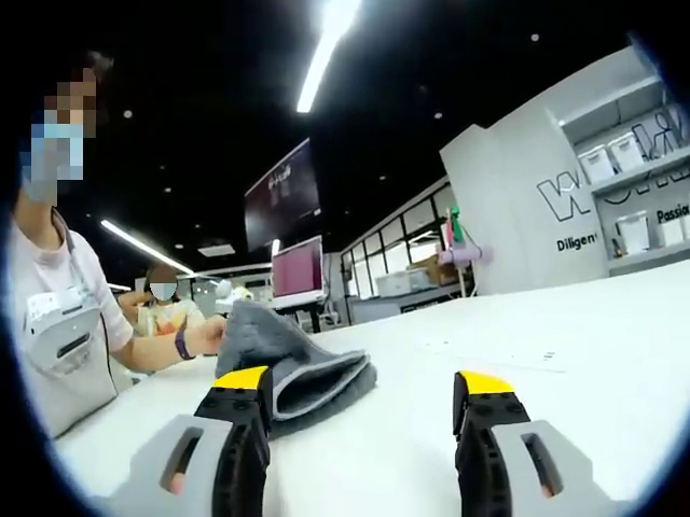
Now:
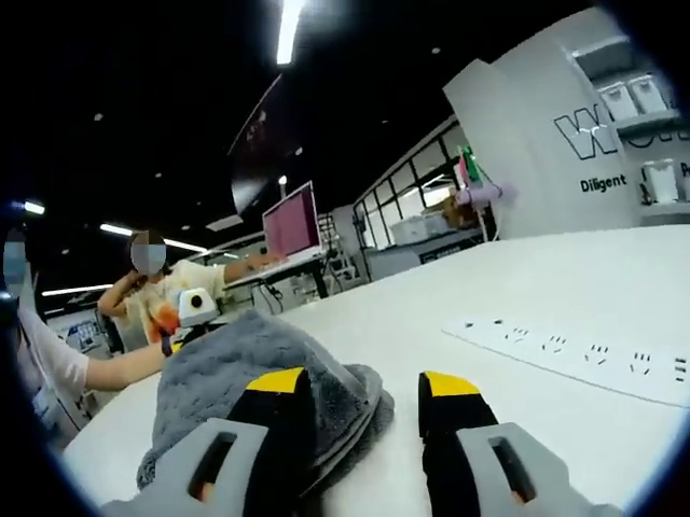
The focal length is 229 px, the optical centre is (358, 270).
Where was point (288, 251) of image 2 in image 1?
[291, 291]
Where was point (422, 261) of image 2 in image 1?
[402, 312]
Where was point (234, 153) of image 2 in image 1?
[253, 194]
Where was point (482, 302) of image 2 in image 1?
[440, 335]
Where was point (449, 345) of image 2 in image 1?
[416, 354]
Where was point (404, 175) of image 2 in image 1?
[394, 229]
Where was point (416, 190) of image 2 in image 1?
[404, 244]
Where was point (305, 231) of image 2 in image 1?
[310, 275]
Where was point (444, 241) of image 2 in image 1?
[425, 296]
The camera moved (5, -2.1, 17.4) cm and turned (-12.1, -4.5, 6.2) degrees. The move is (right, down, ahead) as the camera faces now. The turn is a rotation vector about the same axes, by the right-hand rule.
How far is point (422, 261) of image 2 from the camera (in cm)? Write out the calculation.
In image 1: (402, 312)
Lens distortion: small
With the camera's turn undone = (402, 312) rotated by (12.1, 4.5, -6.2) degrees = (422, 258)
Shift in y = 258 - 261 = -3 px, too small to triangulate
Depth by eye ≈ 216.2 cm
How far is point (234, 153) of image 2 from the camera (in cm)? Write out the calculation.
In image 1: (253, 194)
Lens distortion: too large to triangulate
Depth by eye ≈ 84.9 cm
